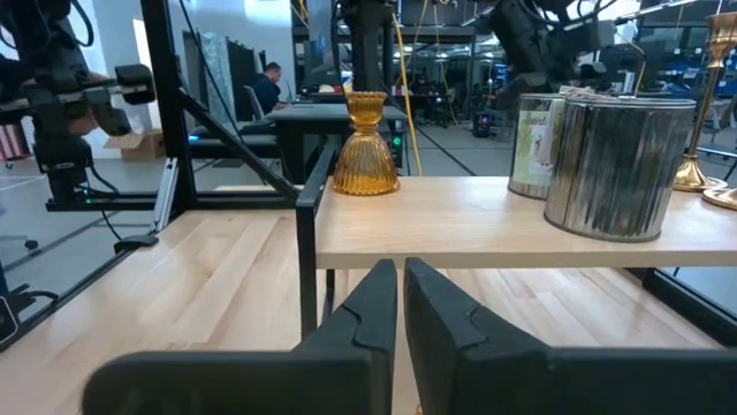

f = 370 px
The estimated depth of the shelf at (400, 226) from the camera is 28.1 cm.
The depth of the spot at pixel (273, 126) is 126.4 cm.
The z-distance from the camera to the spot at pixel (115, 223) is 70.7 cm.
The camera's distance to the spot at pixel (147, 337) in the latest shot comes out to 38.6 cm.
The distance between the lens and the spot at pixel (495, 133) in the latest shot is 464.3 cm.
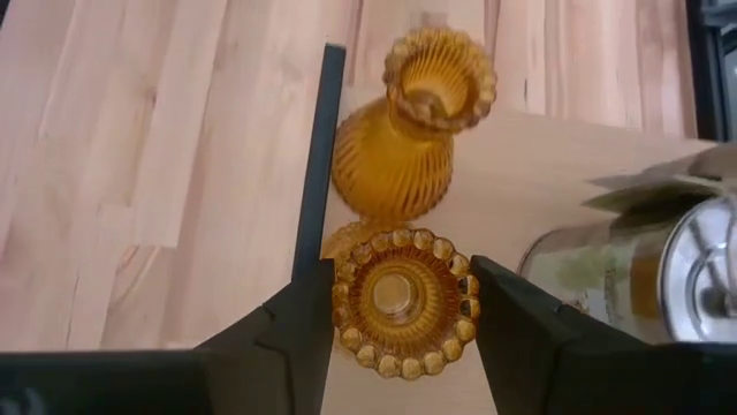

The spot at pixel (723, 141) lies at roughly 40.1 cm from the camera.
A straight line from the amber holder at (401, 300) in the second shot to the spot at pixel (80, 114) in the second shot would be 38.2 cm long.
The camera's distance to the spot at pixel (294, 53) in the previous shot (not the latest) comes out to 429.5 cm.
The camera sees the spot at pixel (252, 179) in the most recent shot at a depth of 34.9 cm.
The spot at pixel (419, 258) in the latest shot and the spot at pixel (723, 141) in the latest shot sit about 48.4 cm from each other.
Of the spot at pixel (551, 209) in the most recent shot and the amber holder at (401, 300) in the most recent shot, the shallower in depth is the amber holder at (401, 300) in the most recent shot.
